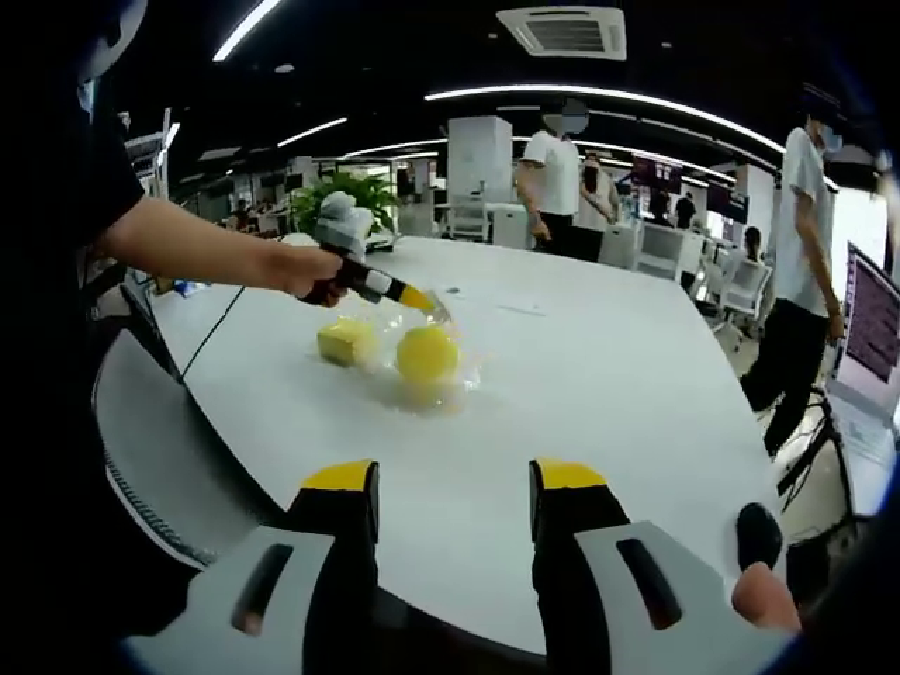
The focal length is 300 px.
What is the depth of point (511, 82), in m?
2.90
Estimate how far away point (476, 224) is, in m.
3.49
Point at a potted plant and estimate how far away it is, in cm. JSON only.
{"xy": [370, 190], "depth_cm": 86.1}
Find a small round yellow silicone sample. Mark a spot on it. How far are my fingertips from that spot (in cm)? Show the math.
Where the fingertips would meet: pixel (477, 453), depth ≈ 12.8 cm
Small round yellow silicone sample: pixel (426, 350), depth ≈ 37.3 cm
Forward = object depth - fingertip depth = 37.3 - 12.8 = 24.5 cm
Right of the fingertips ≈ -4.4 cm
Down from the fingertips ≈ -3.3 cm
Total distance = sqrt(forward^2 + right^2 + down^2) = sqrt(24.5^2 + (-4.4)^2 + (-3.3)^2) = 25.1 cm
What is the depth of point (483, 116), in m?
4.58
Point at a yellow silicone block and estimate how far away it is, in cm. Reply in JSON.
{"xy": [345, 341], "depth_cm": 44.1}
